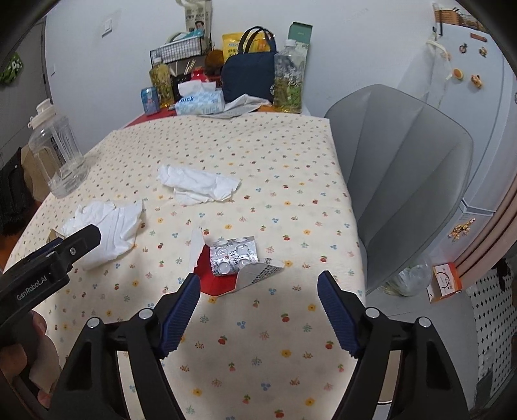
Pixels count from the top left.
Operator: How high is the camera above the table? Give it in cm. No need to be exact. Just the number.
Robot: 17
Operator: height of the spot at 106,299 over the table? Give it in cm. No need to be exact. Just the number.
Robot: 0
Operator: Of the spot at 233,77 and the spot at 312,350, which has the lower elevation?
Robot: spot at 312,350
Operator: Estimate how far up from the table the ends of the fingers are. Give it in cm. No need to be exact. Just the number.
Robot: 5
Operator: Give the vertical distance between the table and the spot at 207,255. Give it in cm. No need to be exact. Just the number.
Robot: 3
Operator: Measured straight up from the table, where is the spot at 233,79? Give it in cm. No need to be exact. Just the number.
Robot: 9
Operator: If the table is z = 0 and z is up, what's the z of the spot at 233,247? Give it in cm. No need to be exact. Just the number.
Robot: 3
